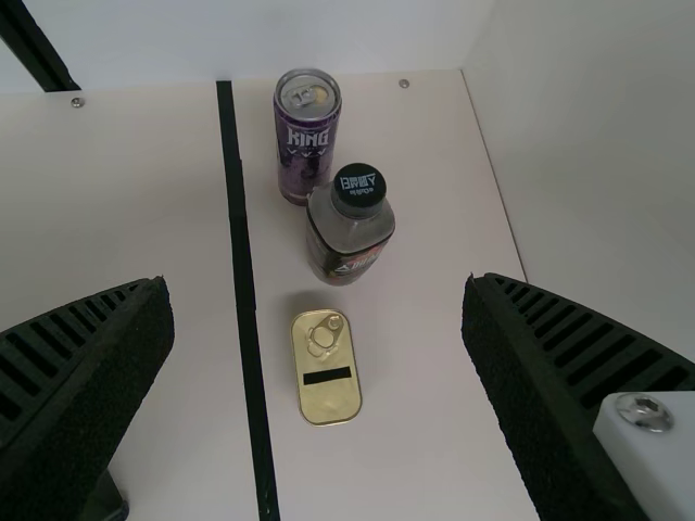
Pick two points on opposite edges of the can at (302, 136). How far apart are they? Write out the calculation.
Physical size ≈ 5.0 cm
Edge pixels: (277, 136), (335, 136)
Size in the image = 335 - 277 = 58 px
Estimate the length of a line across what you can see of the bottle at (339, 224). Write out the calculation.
Physical size ≈ 7.1 cm
Edge pixels: (307, 224), (394, 224)
Size in the image = 394 - 307 = 87 px
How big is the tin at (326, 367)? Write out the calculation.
Physical size ≈ 9.9 cm
Edge pixels: (320, 311), (332, 423)
Size in the image = sqrt((332 - 320)^2 + (423 - 311)^2) = 113 px
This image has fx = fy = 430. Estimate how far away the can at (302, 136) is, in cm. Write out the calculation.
Distance from the camera = focal length * physical size / size in the image = 430 * 5.0 / 58 = 37.1 cm
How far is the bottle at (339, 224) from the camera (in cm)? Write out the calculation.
Distance from the camera = focal length * physical size / size in the image = 430 * 7.1 / 87 = 35.1 cm
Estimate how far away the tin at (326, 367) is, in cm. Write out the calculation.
Distance from the camera = focal length * physical size / size in the image = 430 * 9.9 / 113 = 37.7 cm
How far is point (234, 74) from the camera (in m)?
0.519
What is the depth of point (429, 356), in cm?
44.3
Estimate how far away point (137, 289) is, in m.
0.101
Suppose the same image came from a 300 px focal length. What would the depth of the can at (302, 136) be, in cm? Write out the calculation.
Distance from the camera = focal length * physical size / size in the image = 300 * 5.0 / 58 = 25.9 cm
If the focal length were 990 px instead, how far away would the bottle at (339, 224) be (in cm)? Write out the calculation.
Distance from the camera = focal length * physical size / size in the image = 990 * 7.1 / 87 = 80.8 cm
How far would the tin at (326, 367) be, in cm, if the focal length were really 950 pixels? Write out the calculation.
Distance from the camera = focal length * physical size / size in the image = 950 * 9.9 / 113 = 83.2 cm
